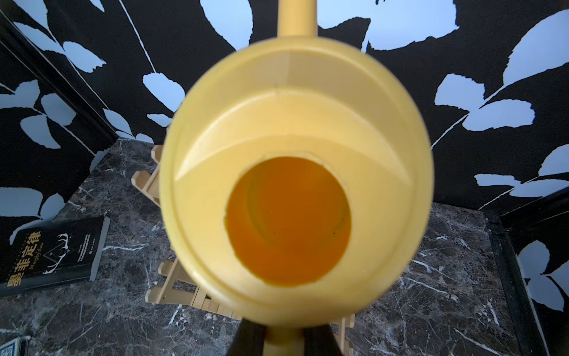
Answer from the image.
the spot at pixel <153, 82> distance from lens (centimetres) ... 44.7
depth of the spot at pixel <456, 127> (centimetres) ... 36.5
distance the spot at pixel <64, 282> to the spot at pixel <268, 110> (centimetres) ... 65.1
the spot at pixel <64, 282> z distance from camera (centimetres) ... 44.0
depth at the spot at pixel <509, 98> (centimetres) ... 30.7
